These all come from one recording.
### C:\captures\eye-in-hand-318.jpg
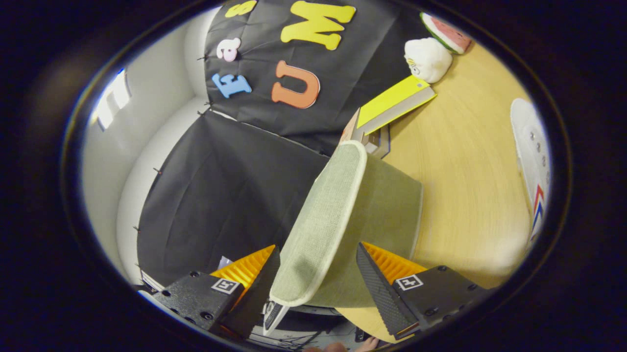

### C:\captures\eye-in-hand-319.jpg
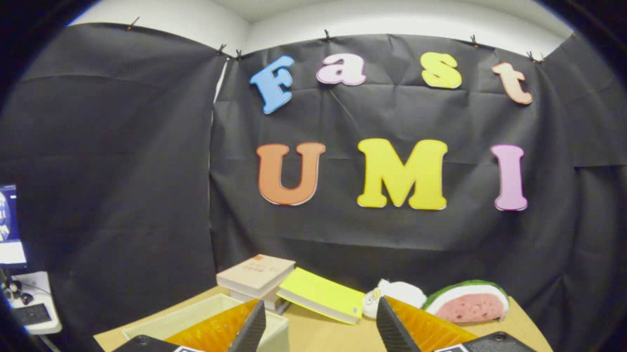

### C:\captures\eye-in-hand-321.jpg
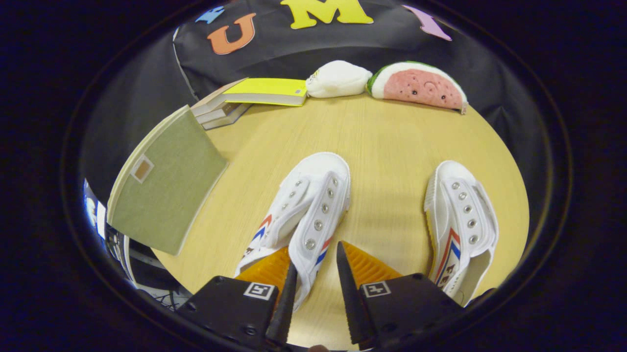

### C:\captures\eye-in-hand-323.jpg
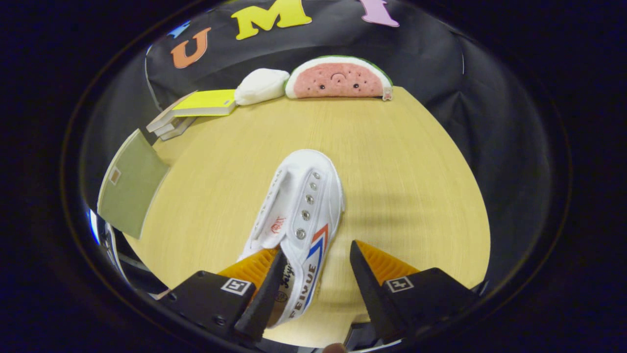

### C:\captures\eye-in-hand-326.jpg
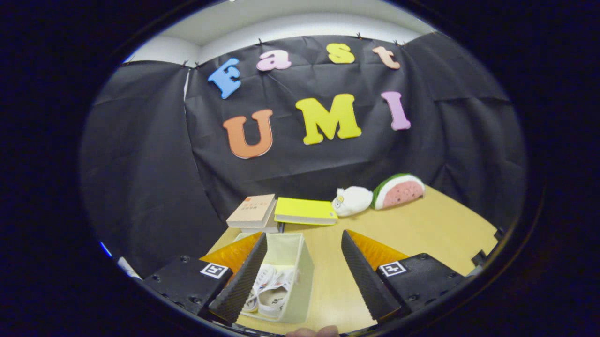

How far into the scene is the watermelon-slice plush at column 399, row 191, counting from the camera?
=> 59.9cm
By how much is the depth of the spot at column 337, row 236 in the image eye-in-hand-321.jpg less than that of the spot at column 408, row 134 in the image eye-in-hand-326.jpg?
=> 64.5cm
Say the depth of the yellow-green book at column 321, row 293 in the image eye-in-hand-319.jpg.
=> 58.7cm
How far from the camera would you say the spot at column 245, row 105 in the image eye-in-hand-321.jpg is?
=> 47.6cm
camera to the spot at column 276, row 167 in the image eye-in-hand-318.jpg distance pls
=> 106.9cm
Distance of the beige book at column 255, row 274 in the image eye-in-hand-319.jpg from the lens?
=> 65.3cm
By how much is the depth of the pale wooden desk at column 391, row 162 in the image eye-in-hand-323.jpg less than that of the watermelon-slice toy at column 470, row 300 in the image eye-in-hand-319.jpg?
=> 20.1cm
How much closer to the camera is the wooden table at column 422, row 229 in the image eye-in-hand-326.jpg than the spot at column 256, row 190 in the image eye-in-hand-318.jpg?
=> 64.2cm
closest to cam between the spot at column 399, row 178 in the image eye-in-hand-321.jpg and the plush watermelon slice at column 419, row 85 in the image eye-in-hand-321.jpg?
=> the spot at column 399, row 178 in the image eye-in-hand-321.jpg
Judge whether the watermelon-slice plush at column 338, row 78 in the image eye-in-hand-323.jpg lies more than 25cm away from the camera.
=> yes
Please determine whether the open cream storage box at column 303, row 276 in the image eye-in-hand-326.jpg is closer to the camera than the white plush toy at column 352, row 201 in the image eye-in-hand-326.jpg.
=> yes
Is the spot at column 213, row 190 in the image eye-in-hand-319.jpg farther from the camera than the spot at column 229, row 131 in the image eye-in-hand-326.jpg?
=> yes
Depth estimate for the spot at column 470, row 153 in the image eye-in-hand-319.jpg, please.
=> 76.0cm
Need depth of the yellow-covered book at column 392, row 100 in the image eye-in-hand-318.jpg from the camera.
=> 37.4cm
